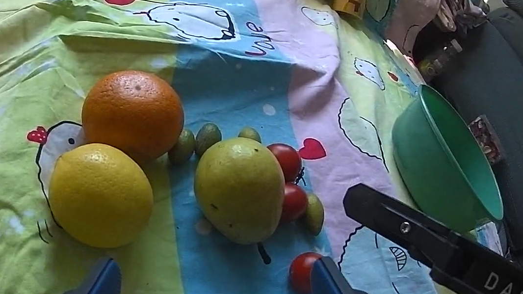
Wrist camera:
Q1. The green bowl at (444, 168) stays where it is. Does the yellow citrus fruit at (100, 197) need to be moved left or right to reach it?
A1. right

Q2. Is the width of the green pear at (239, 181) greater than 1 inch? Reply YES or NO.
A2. YES

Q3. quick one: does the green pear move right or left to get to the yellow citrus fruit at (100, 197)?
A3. left

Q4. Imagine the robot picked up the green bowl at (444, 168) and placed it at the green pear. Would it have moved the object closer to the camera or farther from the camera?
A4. closer

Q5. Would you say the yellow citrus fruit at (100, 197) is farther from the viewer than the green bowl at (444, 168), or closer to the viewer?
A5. closer

